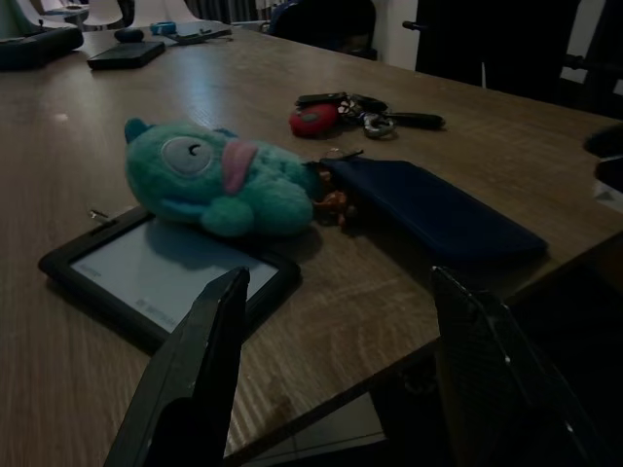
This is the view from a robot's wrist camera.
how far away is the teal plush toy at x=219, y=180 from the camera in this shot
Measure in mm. 191mm.
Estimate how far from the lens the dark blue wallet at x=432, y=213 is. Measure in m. 0.193m.
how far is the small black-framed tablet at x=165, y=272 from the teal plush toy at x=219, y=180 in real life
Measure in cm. 5.1cm.
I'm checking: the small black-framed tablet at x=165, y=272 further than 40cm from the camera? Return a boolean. False
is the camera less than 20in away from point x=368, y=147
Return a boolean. True
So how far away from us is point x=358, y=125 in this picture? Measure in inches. 14.1in.
